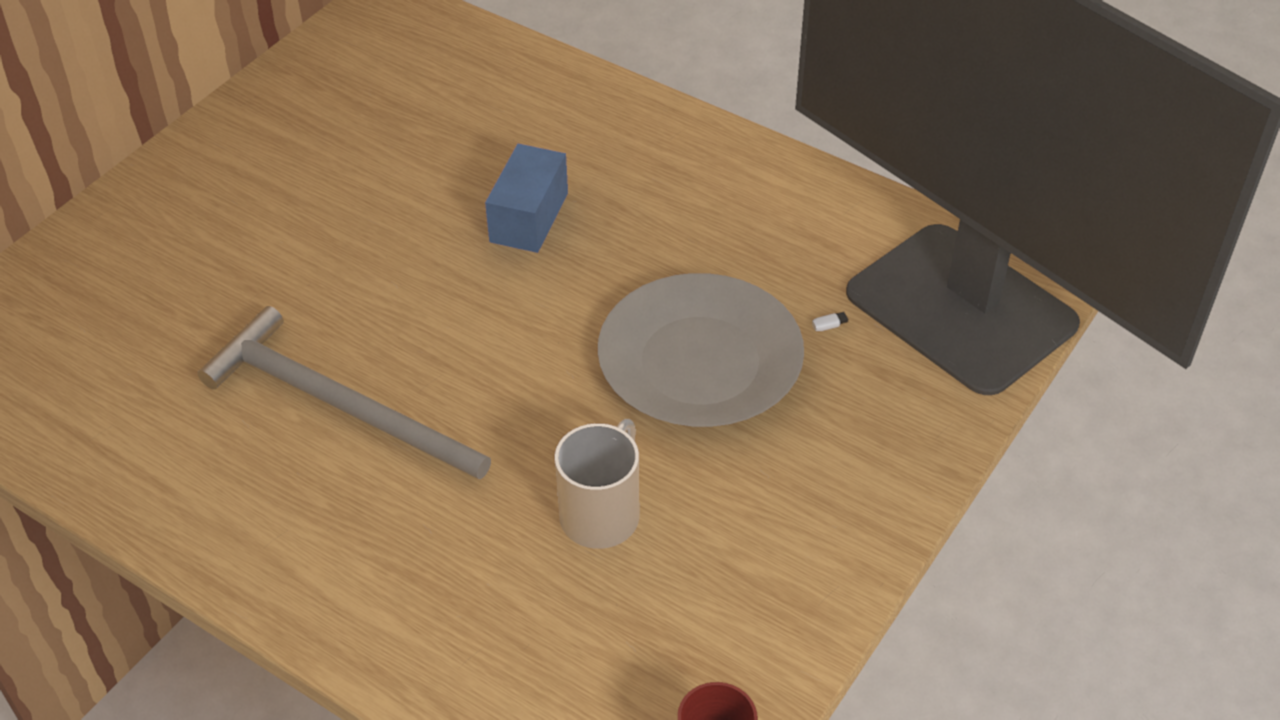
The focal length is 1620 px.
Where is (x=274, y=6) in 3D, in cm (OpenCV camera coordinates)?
(-47.2, -45.7, 209.2)

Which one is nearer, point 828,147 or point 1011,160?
point 1011,160

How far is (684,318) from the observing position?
1788 millimetres

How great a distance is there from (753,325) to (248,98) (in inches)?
29.12

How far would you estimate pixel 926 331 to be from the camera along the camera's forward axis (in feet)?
5.789

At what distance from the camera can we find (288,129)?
201.1 centimetres

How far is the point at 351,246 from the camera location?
1.872 m

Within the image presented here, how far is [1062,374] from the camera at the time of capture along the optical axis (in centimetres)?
283.1

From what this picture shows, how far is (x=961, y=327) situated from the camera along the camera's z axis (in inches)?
69.61

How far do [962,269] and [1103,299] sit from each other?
19.8 cm

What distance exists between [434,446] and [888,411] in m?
0.475

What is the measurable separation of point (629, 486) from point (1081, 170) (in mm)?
525

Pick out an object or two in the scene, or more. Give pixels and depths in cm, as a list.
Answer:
- plate [700,349]: 175.7 cm
- mug [598,467]: 161.7 cm

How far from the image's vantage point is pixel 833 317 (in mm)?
1778

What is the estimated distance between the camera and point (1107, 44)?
1.437 meters

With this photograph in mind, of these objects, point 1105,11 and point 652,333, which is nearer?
point 1105,11

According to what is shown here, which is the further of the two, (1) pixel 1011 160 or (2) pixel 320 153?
(2) pixel 320 153

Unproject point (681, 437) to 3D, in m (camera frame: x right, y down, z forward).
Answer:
(0.043, 0.080, 1.681)
